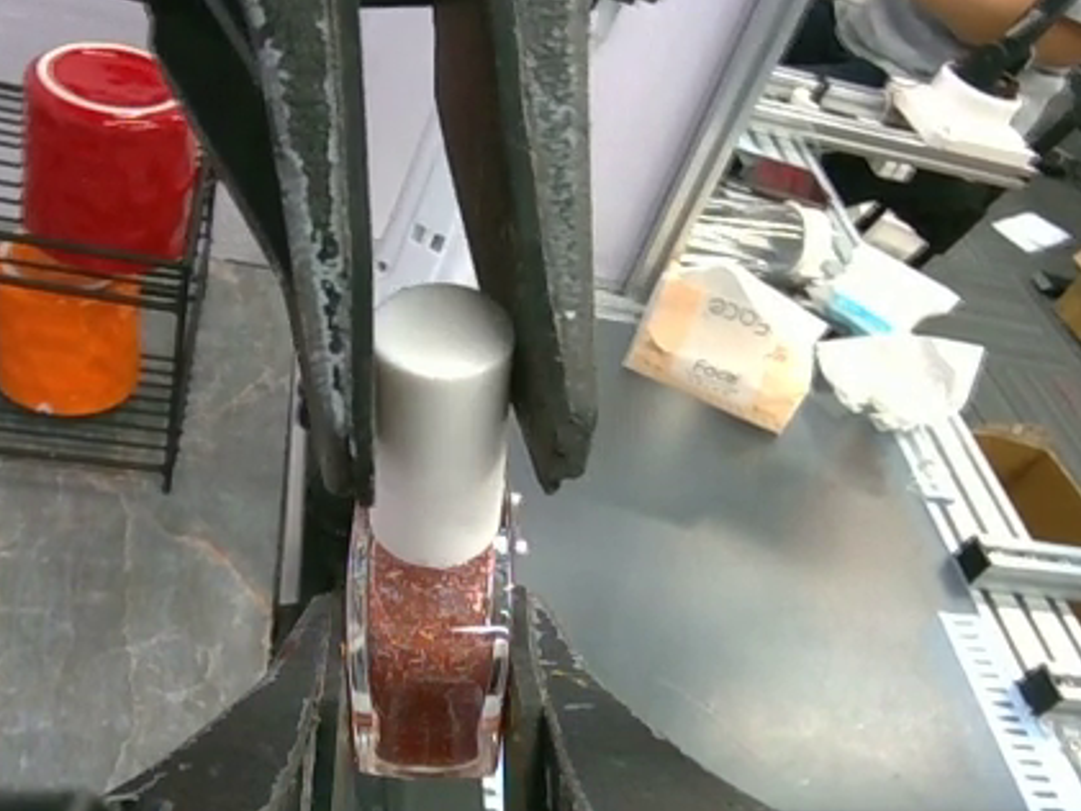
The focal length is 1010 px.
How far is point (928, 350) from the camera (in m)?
0.820
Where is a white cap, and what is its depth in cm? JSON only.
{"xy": [442, 332], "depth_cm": 10.3}
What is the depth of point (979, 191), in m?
1.518
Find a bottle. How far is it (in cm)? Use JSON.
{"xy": [430, 550], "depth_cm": 12.0}
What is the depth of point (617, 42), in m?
0.735
